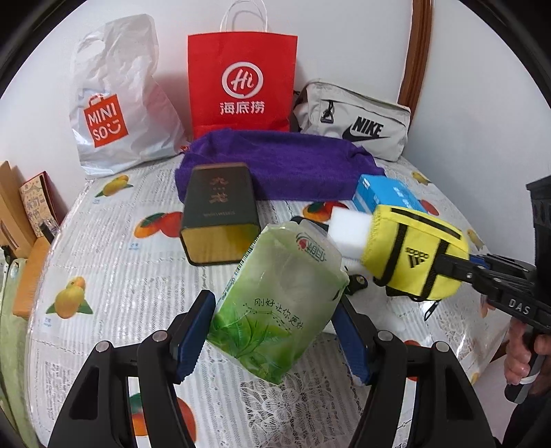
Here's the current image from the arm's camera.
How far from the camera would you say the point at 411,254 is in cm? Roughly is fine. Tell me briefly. Approximately 16 centimeters.
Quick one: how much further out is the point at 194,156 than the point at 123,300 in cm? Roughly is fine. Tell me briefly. 12 centimeters.
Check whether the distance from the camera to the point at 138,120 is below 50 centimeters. yes
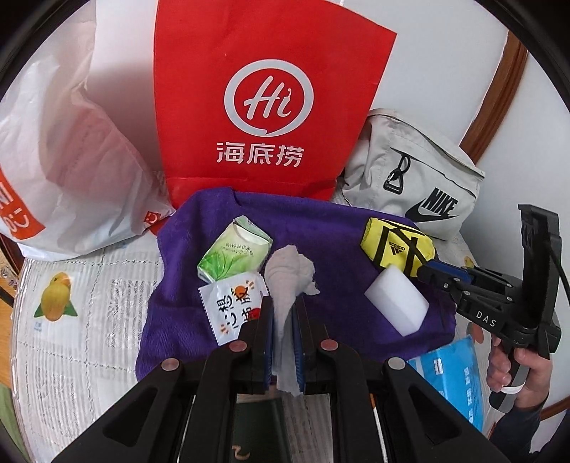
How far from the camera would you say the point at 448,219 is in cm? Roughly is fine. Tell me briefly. Approximately 33 centimeters.
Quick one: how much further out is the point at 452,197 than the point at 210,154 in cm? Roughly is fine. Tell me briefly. 8 centimeters.
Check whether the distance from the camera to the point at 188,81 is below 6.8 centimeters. no
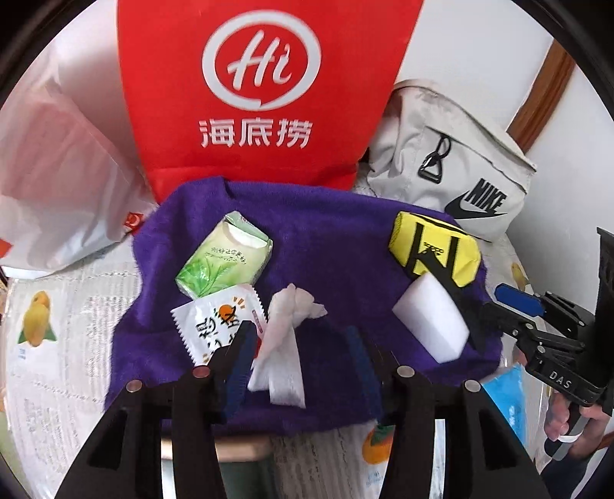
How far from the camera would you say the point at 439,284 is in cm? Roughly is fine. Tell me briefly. Approximately 21 centimeters.
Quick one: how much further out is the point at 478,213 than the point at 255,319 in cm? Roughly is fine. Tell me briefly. 10 centimeters.
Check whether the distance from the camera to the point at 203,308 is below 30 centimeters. yes
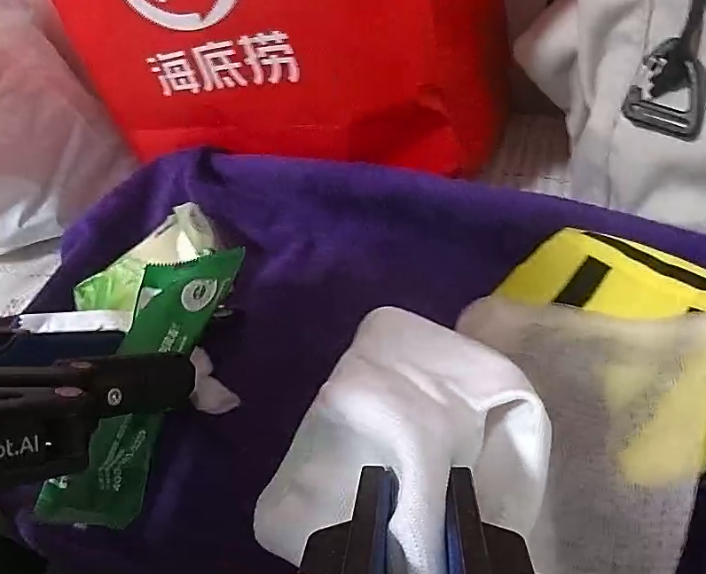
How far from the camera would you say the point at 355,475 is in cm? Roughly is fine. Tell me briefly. Approximately 12 centimeters.
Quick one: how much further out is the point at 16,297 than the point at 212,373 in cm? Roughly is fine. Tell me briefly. 10 centimeters.
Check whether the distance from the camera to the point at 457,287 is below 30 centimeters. yes
